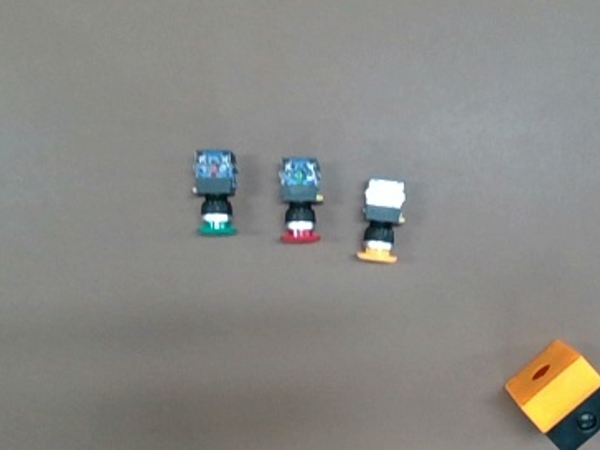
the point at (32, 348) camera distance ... 663 mm.
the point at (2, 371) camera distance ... 667 mm.
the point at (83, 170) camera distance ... 652 mm.
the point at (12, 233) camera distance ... 662 mm.
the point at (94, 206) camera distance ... 652 mm.
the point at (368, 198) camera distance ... 597 mm.
